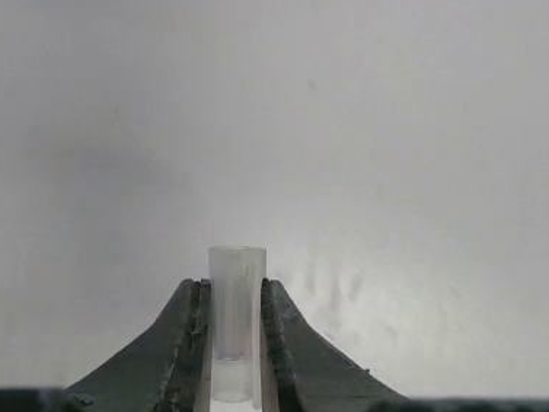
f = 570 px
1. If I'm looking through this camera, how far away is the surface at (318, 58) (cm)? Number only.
24
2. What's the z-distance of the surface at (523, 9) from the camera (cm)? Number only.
25
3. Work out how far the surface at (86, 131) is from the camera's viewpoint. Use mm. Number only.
227
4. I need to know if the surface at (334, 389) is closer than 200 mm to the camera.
Yes
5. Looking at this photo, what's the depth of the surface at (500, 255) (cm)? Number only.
26
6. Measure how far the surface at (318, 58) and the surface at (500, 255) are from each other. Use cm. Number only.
12
